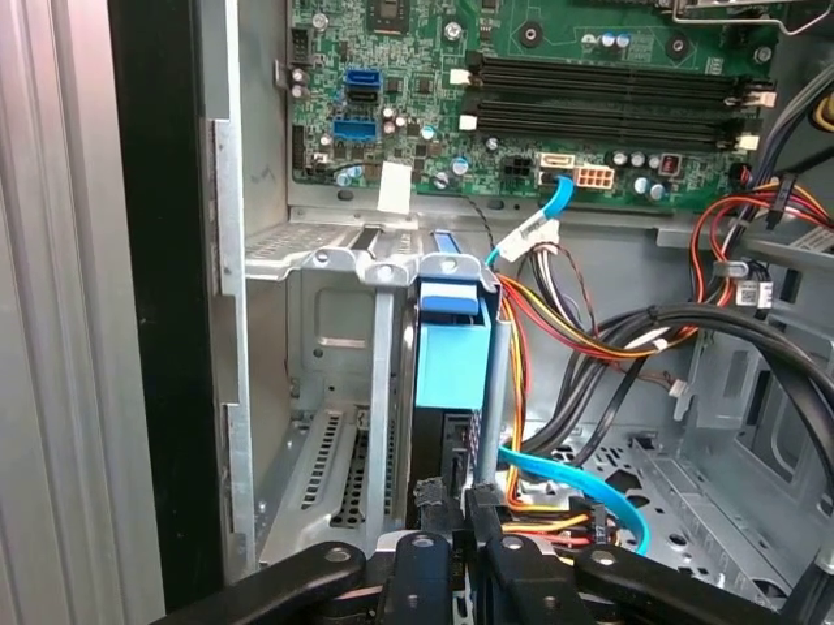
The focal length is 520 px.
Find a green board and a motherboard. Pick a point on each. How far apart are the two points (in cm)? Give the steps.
Green board: pixel (421, 57), depth ≈ 26.4 cm
Motherboard: pixel (499, 98), depth ≈ 26.6 cm
Offset in the image plane ≈ 4.5 cm
Depth offset = 26.6 - 26.4 = 0.2 cm
Total distance = sqrt(offset in the image plane^2 + depth offset^2) = sqrt(4.5^2 + 0.2^2) = 4.5 cm
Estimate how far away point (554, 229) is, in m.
0.29
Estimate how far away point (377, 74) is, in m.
0.26
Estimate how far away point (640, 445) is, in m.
0.33
